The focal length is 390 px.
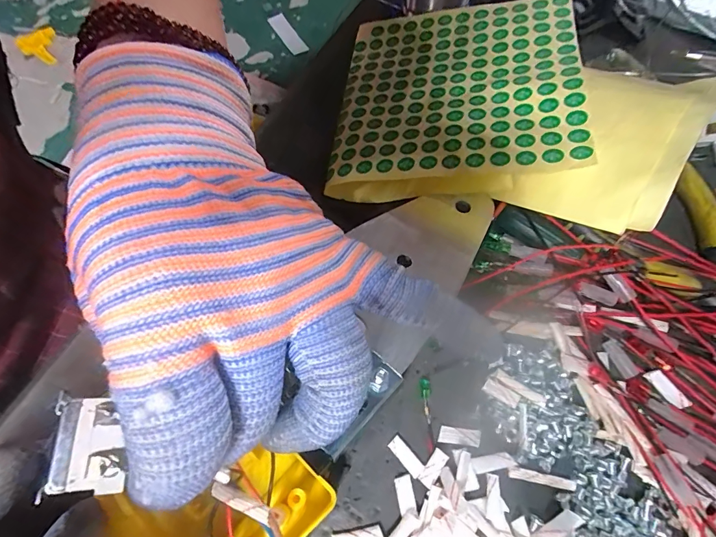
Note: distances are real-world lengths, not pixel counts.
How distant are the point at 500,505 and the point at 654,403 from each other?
88 millimetres

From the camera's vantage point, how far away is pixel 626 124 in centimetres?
18.4

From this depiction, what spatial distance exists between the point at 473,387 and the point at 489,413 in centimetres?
1.3

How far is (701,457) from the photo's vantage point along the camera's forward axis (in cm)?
17.8

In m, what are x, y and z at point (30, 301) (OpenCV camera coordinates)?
(-0.192, 0.019, 0.230)

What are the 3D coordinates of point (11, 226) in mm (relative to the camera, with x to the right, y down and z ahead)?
(-186, -22, 210)

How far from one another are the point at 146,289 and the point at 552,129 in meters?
0.201

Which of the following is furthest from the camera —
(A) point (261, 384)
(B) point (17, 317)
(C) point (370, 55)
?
(C) point (370, 55)

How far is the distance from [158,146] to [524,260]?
0.589ft

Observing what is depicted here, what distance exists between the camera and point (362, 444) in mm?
183

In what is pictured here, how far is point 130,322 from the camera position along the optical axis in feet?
0.287

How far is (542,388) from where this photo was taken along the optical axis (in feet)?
0.625

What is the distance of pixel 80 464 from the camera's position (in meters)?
0.126

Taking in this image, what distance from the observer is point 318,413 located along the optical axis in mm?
120

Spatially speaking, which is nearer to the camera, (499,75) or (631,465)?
(631,465)

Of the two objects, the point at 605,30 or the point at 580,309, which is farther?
the point at 605,30

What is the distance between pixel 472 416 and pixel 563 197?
115 mm

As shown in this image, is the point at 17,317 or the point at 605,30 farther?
the point at 605,30

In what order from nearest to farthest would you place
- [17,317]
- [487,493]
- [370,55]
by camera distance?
[487,493], [17,317], [370,55]

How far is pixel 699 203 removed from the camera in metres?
0.220

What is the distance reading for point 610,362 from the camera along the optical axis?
197mm

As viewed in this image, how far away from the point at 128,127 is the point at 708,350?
0.267m

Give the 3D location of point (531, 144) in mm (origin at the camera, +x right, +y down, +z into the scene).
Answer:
(88, -63, 200)
